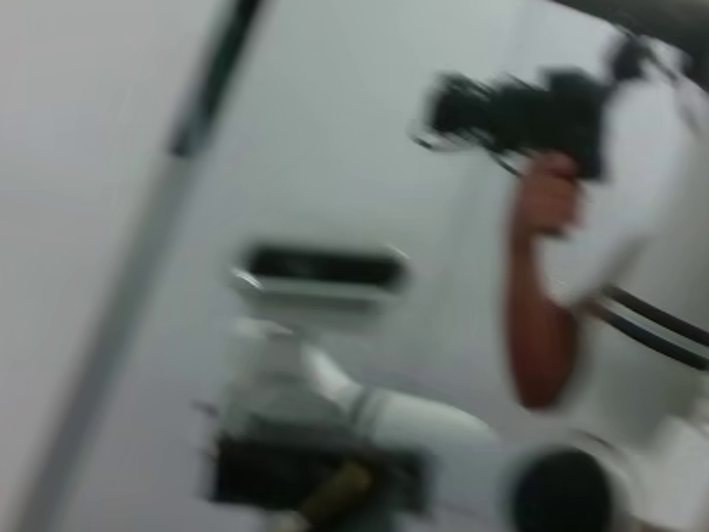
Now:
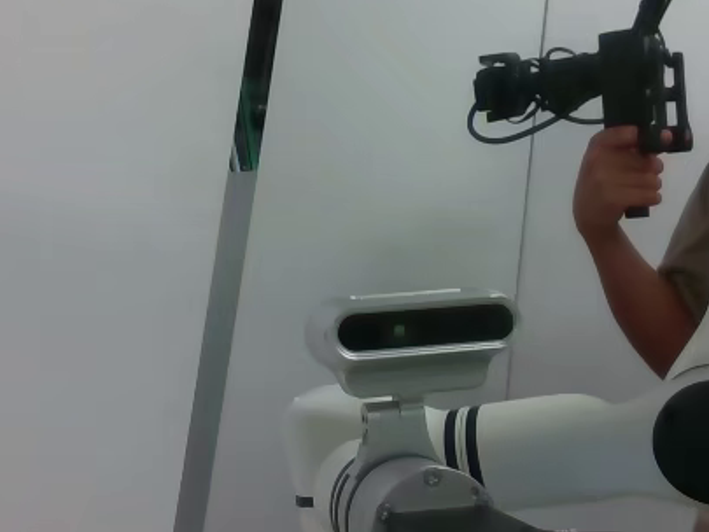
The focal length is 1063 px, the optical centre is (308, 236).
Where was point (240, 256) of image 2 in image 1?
[166, 237]
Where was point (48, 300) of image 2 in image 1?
out of view
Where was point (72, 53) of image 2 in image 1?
[34, 7]
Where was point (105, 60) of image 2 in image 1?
[64, 21]
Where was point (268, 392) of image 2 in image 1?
[165, 374]
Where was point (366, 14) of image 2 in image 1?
[337, 33]
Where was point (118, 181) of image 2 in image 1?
[52, 138]
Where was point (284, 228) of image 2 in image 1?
[214, 219]
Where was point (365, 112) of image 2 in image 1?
[315, 126]
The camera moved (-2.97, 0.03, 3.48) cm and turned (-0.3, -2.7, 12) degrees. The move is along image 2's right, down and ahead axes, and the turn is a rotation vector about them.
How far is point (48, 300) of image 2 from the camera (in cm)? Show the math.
In image 1: out of view, so can't triangulate
Depth by eye ≈ 84.9 cm
